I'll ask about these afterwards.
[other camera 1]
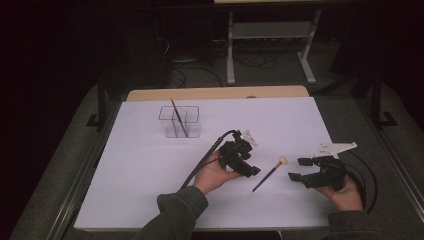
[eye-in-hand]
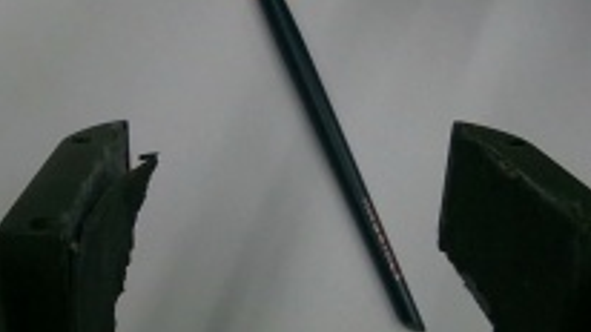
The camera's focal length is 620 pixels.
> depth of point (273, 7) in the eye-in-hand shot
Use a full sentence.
The scene depth at point (273, 7) in the eye-in-hand shot is 19.2 cm.
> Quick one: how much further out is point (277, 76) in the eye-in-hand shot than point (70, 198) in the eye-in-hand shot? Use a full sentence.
Depth-wise, point (277, 76) in the eye-in-hand shot exceeds point (70, 198) in the eye-in-hand shot by 11.6 cm.
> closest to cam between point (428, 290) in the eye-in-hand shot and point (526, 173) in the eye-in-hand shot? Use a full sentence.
Of point (428, 290) in the eye-in-hand shot and point (526, 173) in the eye-in-hand shot, the lower depth value goes to point (526, 173) in the eye-in-hand shot.
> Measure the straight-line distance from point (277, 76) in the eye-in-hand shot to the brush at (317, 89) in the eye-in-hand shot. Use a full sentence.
The direct distance between point (277, 76) in the eye-in-hand shot and the brush at (317, 89) in the eye-in-hand shot works out to 1.4 cm.
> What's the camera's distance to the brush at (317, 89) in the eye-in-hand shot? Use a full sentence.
The z-distance from the camera to the brush at (317, 89) in the eye-in-hand shot is 18.7 cm.
